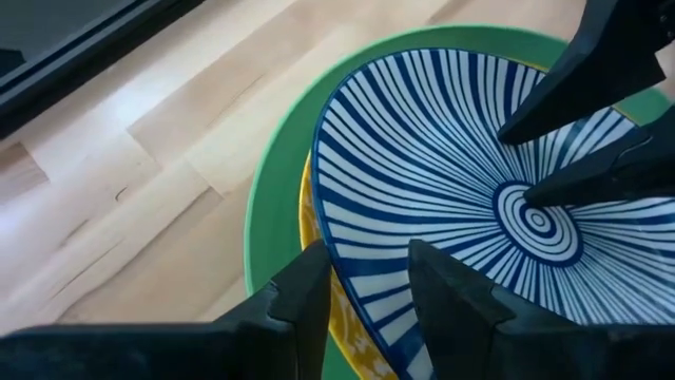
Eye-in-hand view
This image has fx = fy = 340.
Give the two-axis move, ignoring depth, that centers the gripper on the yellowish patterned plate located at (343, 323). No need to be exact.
left by 1 centimeter, then down by 3 centimeters
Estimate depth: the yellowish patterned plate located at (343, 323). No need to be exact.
12 centimeters
